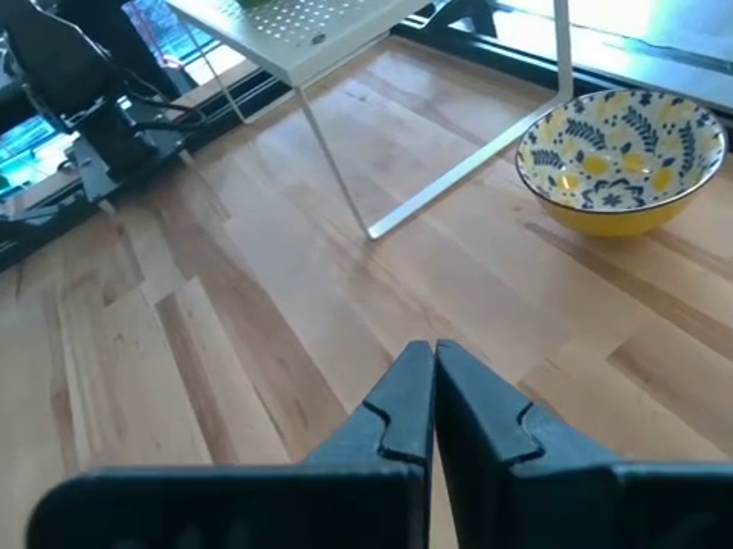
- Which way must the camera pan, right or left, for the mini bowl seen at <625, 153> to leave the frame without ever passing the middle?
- Left
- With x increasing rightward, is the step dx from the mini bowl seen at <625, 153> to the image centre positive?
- No
